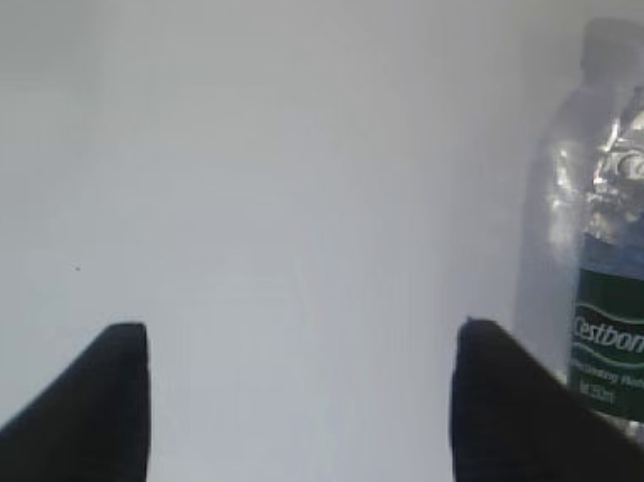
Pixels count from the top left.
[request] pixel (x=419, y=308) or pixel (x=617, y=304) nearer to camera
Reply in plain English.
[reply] Pixel (x=617, y=304) is in front.
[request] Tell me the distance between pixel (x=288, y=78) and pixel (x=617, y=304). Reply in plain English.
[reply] About 0.172 m.
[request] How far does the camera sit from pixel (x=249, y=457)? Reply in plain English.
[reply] Roughly 0.396 m from the viewpoint.
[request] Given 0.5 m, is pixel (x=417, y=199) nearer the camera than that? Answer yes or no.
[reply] yes
